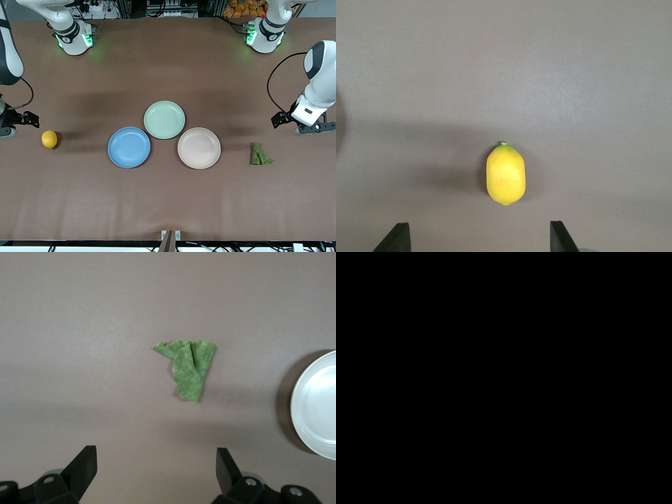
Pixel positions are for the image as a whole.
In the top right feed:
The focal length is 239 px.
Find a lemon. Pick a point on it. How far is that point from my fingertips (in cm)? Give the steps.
Where the fingertips would meet: pixel (480, 224), depth ≈ 16.4 cm
Lemon: pixel (506, 174), depth ≈ 33.1 cm
Forward = object depth - fingertip depth = 33.1 - 16.4 = 16.7 cm
Right of the fingertips ≈ 2.5 cm
Down from the fingertips ≈ -0.9 cm
Total distance = √(forward² + right² + down²) = √(16.7² + 2.5² + (-0.9)²) = 16.9 cm
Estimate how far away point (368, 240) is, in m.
0.403
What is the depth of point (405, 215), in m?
0.397
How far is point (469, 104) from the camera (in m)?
0.375
